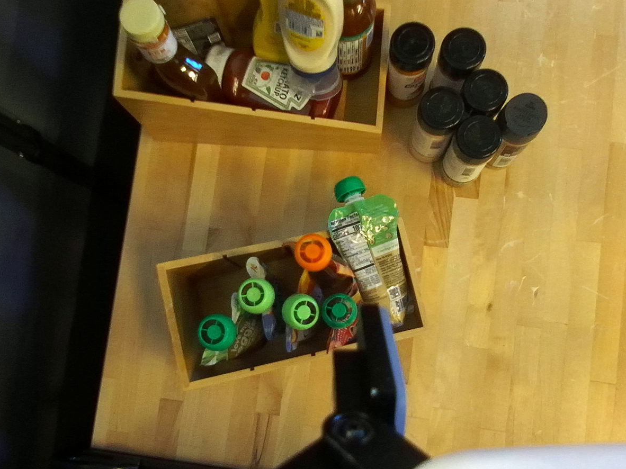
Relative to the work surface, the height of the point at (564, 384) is 0 millimeters.
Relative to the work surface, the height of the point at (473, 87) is 106 millimeters.
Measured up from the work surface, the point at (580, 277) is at 0 millimeters.
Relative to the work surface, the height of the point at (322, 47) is 134 millimeters.
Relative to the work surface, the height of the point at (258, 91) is 63 millimeters.
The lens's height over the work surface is 641 millimeters.
